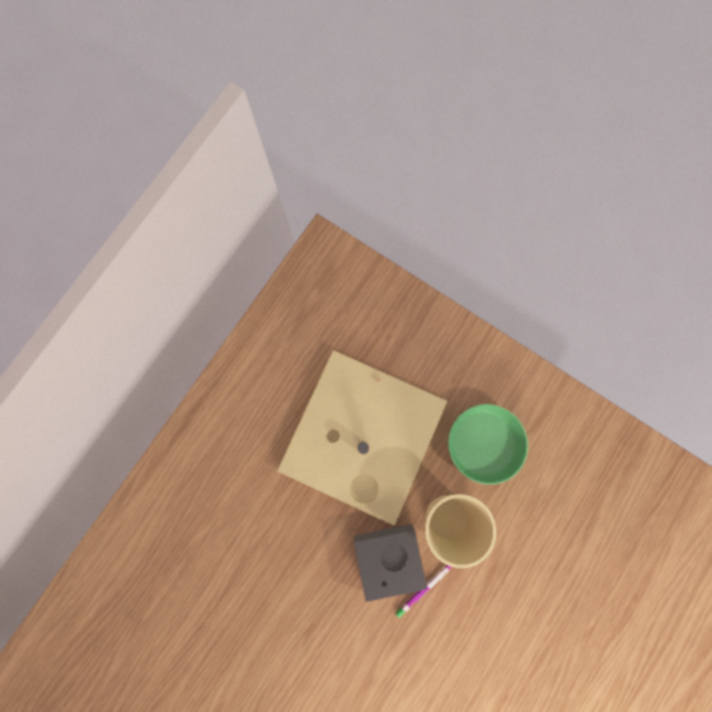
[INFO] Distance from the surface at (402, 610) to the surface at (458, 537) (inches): 5 inches
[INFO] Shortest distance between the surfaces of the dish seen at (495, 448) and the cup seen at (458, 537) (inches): 1 inch
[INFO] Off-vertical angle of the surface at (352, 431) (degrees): 90 deg
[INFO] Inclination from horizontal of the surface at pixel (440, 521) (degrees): 0 deg
